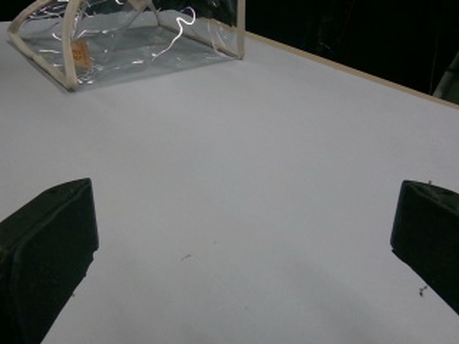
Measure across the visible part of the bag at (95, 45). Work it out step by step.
Real size ≈ 30.1 cm
Edge pixels: (15, 45), (243, 45)
Size in the image = 243 - 15 = 228 px
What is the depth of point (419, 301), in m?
0.162
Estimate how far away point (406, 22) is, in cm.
144.7
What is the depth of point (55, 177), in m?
0.217
